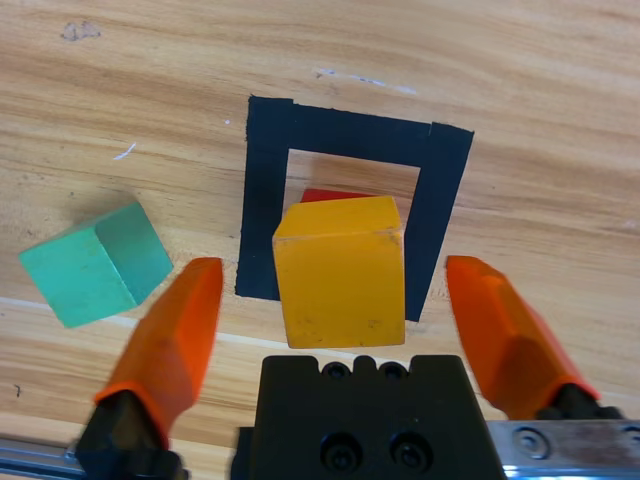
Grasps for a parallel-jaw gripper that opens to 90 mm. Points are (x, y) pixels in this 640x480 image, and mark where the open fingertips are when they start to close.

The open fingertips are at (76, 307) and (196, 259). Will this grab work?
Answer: Yes

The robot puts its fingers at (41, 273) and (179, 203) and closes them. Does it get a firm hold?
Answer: Yes

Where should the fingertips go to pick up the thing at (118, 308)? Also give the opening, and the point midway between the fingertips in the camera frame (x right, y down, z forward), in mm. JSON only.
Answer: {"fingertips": [[81, 172], [174, 315]], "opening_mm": 84, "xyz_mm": [-95, 0, 196]}

